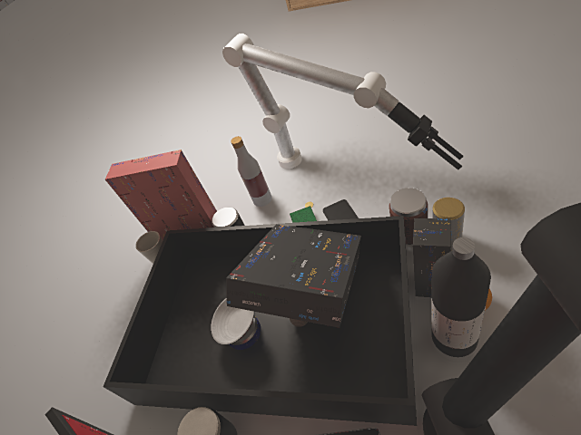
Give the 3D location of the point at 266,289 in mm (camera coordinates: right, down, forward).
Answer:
(-41, 124, 695)

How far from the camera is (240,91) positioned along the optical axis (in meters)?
1.684

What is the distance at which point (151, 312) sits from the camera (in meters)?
0.962

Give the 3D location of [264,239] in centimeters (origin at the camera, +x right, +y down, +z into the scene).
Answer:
(-5.6, 4.8, 88.3)

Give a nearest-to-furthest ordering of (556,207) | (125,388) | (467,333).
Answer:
(467,333) < (125,388) < (556,207)

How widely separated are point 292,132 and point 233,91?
17.49 inches

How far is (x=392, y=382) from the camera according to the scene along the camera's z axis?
791 mm

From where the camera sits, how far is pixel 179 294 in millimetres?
1068

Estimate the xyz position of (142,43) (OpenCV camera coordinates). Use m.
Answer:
(-0.847, -1.004, 2.330)

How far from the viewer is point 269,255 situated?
2.651 ft

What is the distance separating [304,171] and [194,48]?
1.231 m

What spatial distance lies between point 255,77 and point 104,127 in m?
1.005

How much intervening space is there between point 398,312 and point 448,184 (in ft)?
1.319

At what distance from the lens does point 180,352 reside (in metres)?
0.955

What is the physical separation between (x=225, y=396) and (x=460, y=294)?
456 mm

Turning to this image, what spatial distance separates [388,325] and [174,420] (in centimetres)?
49.5

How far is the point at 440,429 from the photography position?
2.031 feet

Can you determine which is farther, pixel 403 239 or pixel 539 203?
pixel 539 203

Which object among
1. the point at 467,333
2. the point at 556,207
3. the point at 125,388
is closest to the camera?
the point at 467,333

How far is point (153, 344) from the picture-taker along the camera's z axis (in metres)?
0.964

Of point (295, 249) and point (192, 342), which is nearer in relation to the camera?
point (295, 249)

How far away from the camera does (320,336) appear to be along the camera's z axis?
0.891 meters

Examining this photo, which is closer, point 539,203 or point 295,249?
point 295,249
